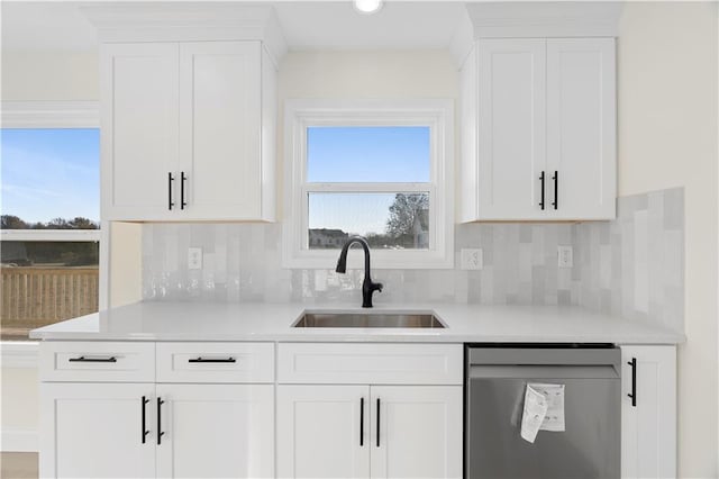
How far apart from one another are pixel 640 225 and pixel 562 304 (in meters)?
0.67

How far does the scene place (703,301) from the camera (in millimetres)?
1397

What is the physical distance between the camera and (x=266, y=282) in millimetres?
2283

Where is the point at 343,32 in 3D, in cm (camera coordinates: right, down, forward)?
(-8, -108, 210)

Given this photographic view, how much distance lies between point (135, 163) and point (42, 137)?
3.51 ft

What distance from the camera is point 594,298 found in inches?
81.3

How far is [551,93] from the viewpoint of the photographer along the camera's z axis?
6.18ft

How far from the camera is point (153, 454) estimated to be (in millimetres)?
1576

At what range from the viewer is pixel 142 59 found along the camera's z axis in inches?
76.1

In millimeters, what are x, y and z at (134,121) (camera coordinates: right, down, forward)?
(-1081, -564, 1941)

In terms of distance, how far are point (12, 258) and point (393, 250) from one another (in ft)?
7.72

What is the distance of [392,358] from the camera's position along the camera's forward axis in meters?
1.56

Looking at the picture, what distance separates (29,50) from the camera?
2359 mm

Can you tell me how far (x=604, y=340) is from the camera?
4.99 feet

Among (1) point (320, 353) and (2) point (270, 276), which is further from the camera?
(2) point (270, 276)

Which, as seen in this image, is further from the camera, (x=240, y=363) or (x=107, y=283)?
(x=107, y=283)

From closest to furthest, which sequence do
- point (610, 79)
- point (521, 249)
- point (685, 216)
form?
1. point (685, 216)
2. point (610, 79)
3. point (521, 249)

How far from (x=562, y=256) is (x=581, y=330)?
72 centimetres

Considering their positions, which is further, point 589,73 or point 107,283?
point 107,283

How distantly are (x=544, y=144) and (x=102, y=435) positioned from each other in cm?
224

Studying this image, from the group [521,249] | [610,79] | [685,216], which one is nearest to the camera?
[685,216]

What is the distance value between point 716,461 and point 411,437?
3.35 feet

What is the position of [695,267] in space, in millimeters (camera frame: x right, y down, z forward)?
(1187, 97, 1427)
